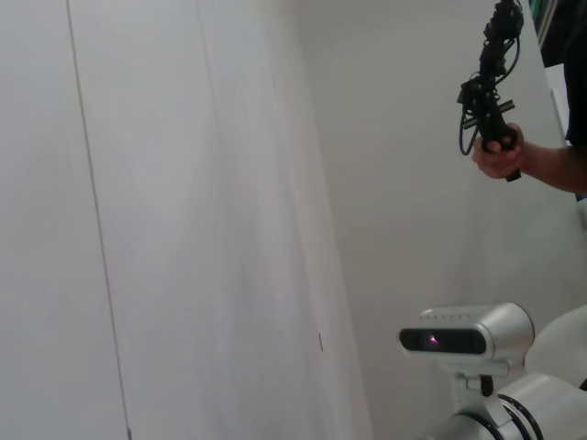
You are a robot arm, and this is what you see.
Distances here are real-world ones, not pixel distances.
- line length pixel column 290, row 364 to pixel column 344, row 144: 2.6 ft
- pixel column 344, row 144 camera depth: 5.5 ft
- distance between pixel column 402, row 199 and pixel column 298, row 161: 1.2 ft
